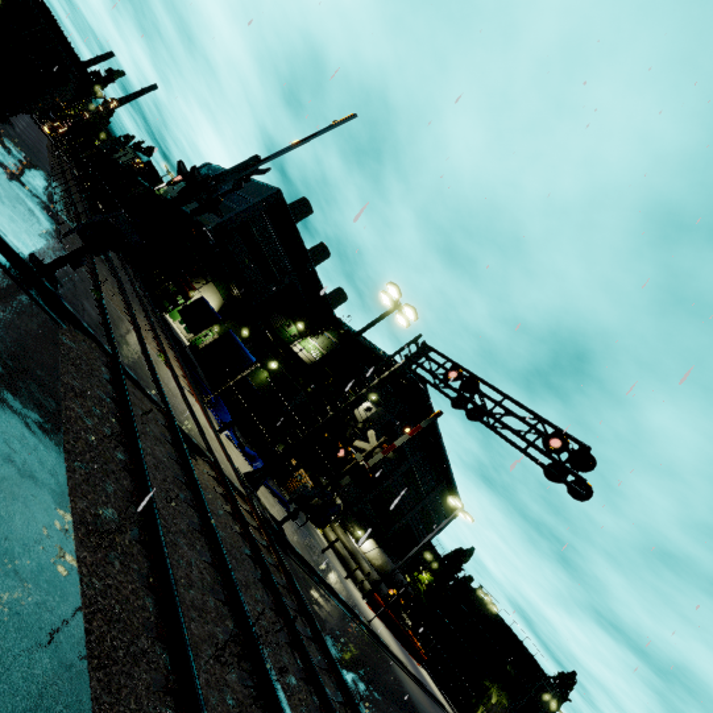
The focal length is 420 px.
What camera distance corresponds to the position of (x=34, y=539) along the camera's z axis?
148 inches

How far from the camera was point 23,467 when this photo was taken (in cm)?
426

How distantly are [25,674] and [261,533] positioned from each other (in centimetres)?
1027

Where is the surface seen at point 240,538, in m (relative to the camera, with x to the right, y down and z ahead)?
(-2.76, 4.26, 10.09)

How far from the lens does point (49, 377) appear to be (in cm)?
620

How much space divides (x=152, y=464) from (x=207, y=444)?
526cm

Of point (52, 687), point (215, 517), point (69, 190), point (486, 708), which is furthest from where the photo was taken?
point (486, 708)

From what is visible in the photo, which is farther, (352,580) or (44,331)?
(352,580)

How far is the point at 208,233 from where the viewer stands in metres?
36.6

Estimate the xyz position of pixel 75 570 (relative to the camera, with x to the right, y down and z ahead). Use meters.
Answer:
(-2.66, 2.00, 4.03)

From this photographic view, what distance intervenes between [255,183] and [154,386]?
37.8 meters

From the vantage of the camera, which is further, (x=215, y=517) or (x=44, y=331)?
(x=215, y=517)

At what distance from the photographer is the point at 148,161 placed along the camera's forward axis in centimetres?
7261

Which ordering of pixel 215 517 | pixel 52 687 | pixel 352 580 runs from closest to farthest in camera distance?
pixel 52 687 → pixel 215 517 → pixel 352 580

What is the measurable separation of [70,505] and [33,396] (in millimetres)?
1715

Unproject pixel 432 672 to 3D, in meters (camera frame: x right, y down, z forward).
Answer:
(10.16, 42.60, 59.16)

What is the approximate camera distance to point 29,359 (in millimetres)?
5972

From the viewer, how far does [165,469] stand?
26.5 ft

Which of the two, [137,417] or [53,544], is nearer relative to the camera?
[53,544]

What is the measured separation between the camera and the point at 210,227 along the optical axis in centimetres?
3767

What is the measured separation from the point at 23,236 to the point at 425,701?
109 feet

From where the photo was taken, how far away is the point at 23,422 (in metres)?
4.78

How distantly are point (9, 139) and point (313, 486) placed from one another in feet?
92.5
